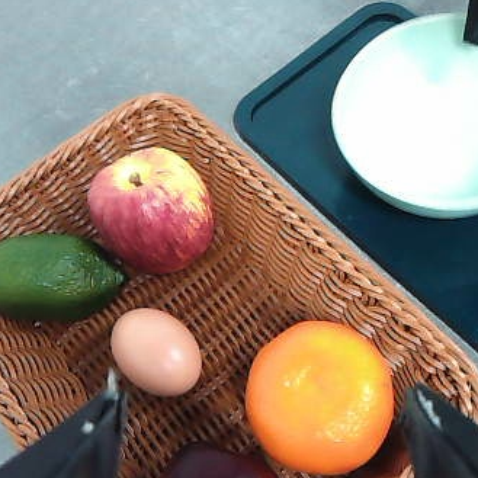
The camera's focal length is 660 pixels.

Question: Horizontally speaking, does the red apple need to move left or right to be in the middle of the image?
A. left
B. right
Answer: B.

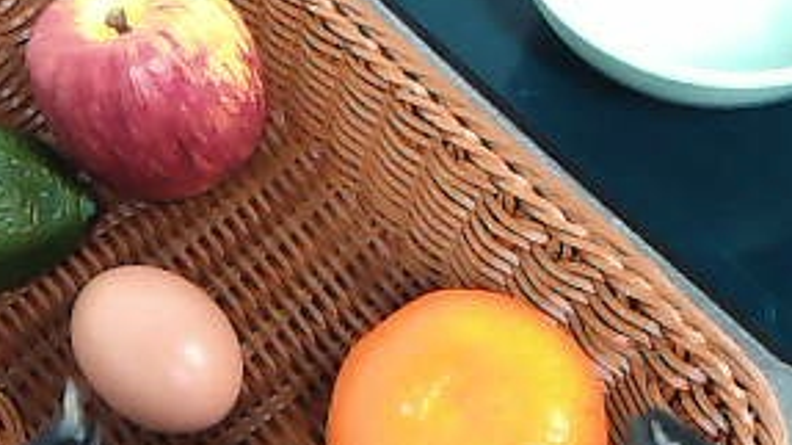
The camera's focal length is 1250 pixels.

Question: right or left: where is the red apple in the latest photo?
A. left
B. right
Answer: A.

